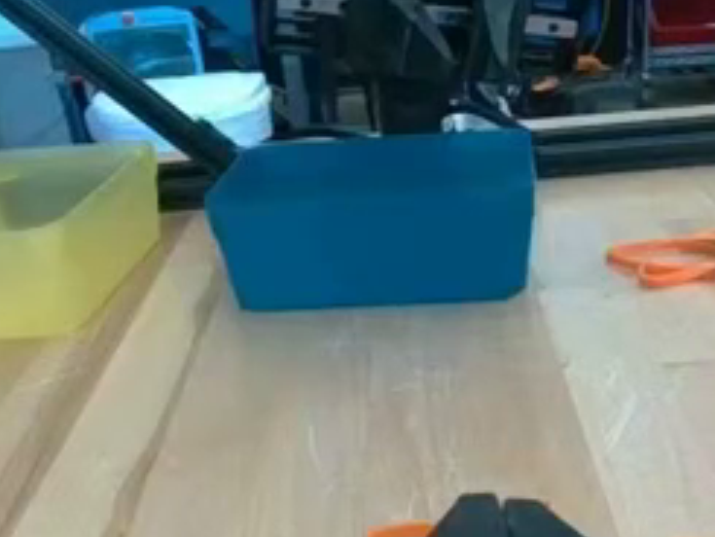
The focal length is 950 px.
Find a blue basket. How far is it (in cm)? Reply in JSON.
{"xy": [372, 220], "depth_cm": 51.0}
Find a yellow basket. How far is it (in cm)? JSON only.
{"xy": [10, 249], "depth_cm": 51.3}
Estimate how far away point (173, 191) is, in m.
0.718
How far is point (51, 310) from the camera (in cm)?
53.3
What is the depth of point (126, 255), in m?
0.611
